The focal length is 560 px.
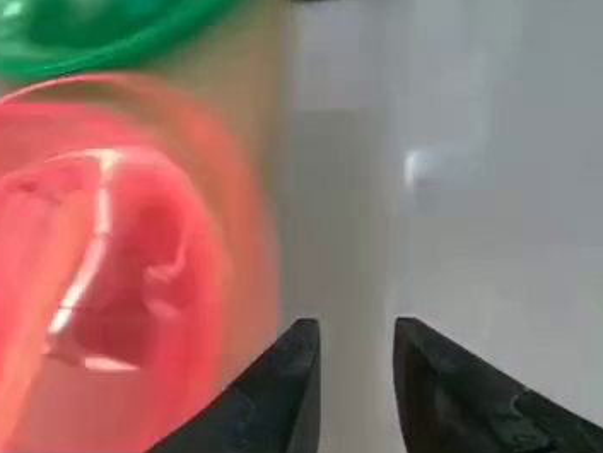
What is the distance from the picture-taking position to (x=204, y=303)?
5.44 inches

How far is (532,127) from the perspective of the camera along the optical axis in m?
0.294

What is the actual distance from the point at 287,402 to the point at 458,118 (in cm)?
26.6

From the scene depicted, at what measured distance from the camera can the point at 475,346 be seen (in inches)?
10.18

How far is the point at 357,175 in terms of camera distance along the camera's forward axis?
1.018 feet

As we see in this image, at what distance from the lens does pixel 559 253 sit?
26.4 cm

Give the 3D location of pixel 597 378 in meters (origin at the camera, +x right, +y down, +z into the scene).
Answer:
(0.131, 0.067, 0.239)

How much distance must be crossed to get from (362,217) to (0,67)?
183 mm

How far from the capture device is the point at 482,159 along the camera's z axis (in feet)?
0.964

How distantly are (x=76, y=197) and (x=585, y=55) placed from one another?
0.906 feet

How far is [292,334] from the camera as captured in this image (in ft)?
0.317

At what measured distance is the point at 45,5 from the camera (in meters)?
0.183

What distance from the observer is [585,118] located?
287 millimetres

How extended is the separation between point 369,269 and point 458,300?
0.048 m

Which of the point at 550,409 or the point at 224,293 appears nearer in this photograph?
the point at 550,409

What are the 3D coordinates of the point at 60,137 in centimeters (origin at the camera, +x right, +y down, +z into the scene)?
(-6.9, -2.5, 15.9)

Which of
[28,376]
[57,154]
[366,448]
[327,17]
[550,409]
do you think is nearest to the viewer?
[550,409]

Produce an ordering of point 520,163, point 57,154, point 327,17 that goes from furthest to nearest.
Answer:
1. point 327,17
2. point 520,163
3. point 57,154

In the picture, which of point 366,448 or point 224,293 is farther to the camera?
point 366,448

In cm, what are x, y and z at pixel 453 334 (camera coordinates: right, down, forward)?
(7.3, 5.2, 26.3)

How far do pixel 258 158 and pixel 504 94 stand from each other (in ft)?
0.657

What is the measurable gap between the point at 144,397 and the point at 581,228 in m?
0.224

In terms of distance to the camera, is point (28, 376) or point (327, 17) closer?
point (28, 376)
